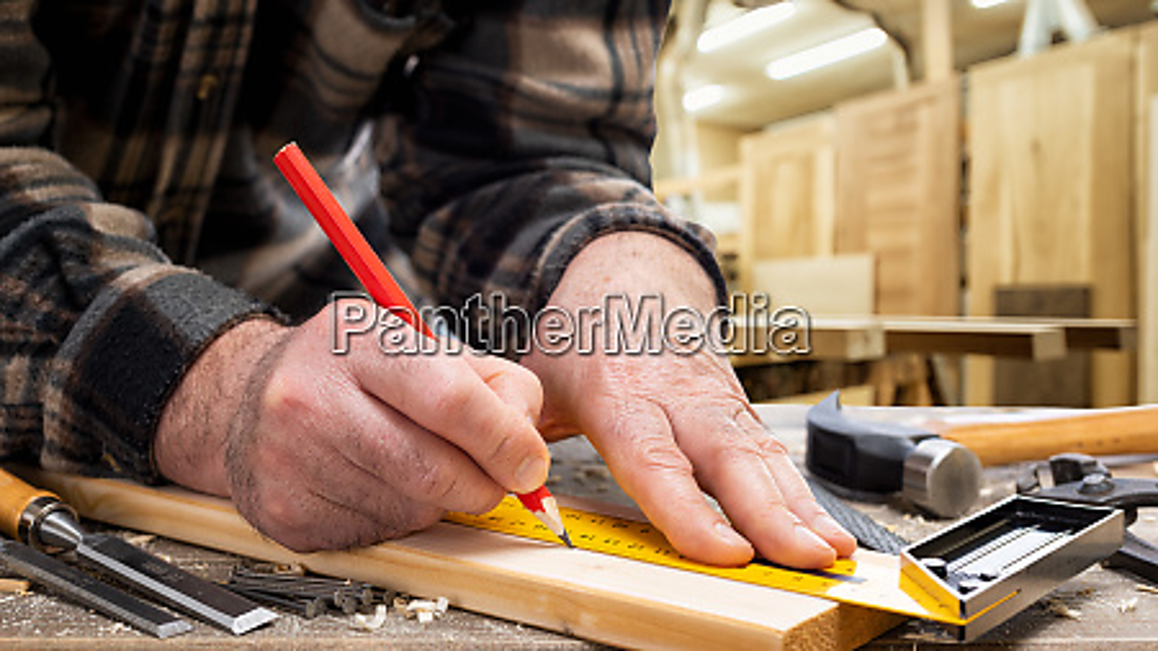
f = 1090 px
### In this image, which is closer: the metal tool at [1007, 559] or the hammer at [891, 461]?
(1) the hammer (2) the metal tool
(2)

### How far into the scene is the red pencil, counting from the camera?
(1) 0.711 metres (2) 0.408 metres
(2)

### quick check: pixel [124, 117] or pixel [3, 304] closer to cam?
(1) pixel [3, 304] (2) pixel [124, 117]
(1)

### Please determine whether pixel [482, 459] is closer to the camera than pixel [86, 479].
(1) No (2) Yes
(2)

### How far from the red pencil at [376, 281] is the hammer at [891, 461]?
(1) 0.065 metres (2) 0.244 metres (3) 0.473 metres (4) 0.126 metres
(2)

